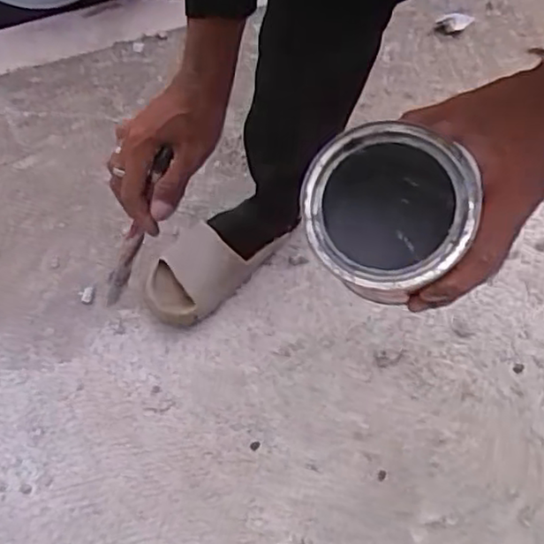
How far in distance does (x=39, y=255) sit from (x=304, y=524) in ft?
1.859

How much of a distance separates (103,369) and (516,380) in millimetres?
593

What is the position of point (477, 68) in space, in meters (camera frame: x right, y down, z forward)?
(0.384, -0.386, 1.270)

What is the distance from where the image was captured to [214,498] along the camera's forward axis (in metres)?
0.851

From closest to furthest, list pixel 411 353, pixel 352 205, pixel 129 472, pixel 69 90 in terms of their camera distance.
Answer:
pixel 352 205
pixel 129 472
pixel 411 353
pixel 69 90

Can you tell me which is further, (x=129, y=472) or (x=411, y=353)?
(x=411, y=353)

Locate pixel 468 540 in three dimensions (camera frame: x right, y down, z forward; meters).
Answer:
(0.244, 0.338, 0.854)

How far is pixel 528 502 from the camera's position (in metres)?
0.880

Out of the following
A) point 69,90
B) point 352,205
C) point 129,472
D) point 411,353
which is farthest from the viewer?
point 69,90

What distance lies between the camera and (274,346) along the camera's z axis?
3.155 feet

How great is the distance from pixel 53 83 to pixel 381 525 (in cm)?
91.6

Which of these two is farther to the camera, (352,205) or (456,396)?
(456,396)

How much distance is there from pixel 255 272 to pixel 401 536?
1.397 ft

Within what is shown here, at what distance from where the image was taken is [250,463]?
0.878 meters

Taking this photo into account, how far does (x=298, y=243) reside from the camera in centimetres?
105.6

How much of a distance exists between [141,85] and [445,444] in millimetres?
801

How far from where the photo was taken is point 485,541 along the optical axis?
33.62 inches

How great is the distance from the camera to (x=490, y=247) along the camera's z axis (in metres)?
0.419

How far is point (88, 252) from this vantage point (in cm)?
102.3

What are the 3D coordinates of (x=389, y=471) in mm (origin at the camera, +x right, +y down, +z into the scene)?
(154, 267, 892)

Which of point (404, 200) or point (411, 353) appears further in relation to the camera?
point (411, 353)

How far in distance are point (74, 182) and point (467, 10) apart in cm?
84.3

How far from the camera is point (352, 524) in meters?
0.852
